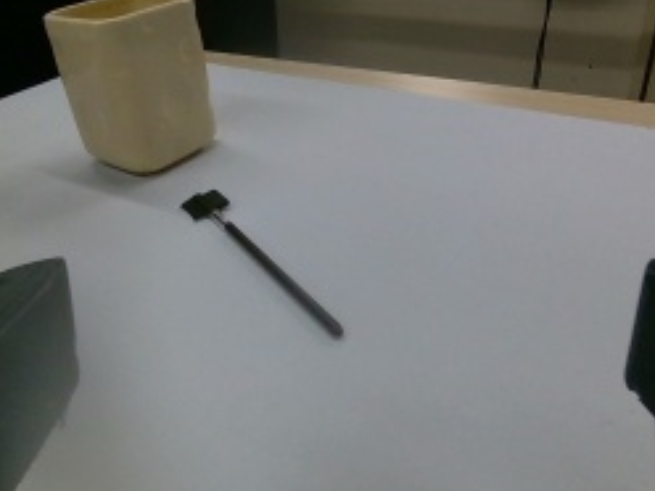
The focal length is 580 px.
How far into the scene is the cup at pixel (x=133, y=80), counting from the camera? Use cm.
around 36.5 cm
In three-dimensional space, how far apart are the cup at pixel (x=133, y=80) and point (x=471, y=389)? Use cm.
around 28.1 cm
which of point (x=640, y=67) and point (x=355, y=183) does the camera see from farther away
point (x=640, y=67)
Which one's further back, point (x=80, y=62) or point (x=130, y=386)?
point (x=80, y=62)
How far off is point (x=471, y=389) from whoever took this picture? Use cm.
around 22.5 cm
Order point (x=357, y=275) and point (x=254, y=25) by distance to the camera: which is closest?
point (x=357, y=275)
